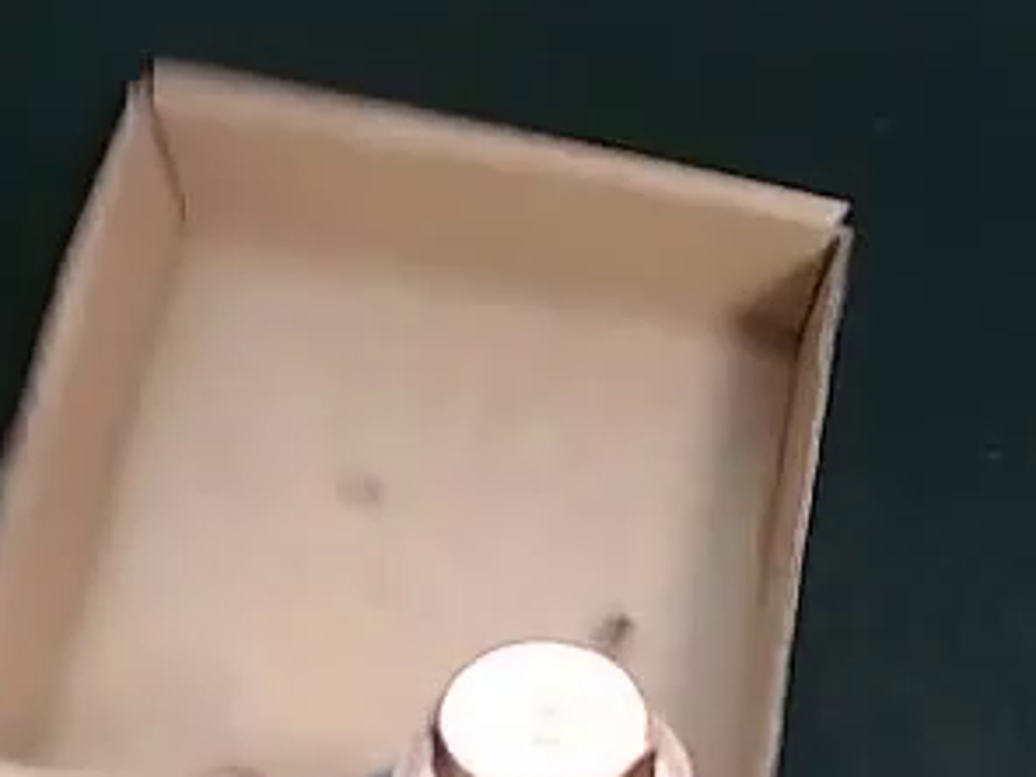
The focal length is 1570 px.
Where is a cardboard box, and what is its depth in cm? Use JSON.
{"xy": [404, 393], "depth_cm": 37.3}
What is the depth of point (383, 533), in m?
0.360
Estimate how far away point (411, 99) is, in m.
0.405
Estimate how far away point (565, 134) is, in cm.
40.3
